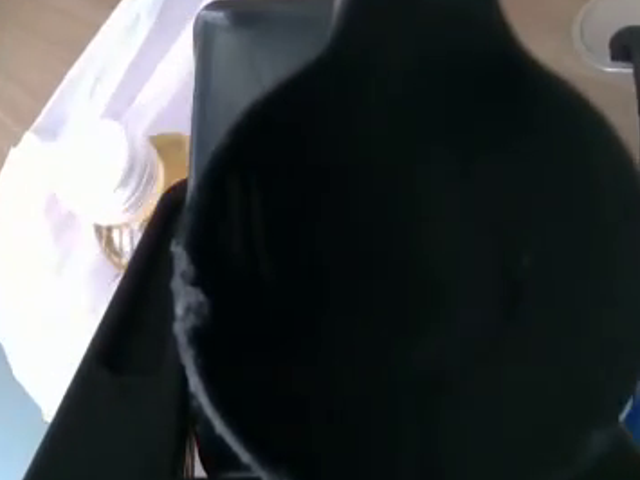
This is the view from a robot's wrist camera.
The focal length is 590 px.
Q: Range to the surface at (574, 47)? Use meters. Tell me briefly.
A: In camera coordinates, the surface at (574, 47) has a depth of 0.362m.
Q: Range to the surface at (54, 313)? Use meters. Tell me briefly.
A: In camera coordinates, the surface at (54, 313) has a depth of 0.315m.
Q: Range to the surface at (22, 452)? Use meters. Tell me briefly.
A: In camera coordinates, the surface at (22, 452) has a depth of 1.217m.
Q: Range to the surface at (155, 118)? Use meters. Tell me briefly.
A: In camera coordinates, the surface at (155, 118) has a depth of 0.393m.
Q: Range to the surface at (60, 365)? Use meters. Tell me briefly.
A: In camera coordinates, the surface at (60, 365) has a depth of 0.303m.
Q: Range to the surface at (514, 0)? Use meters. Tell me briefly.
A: In camera coordinates, the surface at (514, 0) has a depth of 0.387m.
